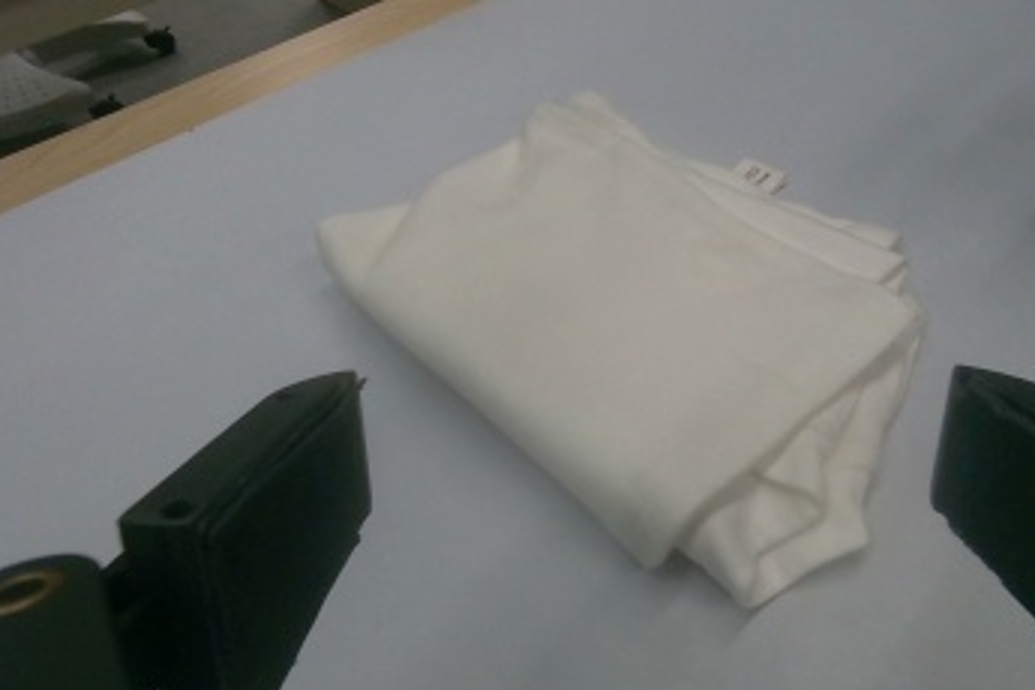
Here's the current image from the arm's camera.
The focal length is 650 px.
Find which of the small sewn label and the white fabric near (670, 322) lies farther from the camera.
Farther: the small sewn label

What would you say the width of the white fabric near (670, 322) is (cm)? A rough figure will do.
The white fabric near (670, 322): about 19 cm.

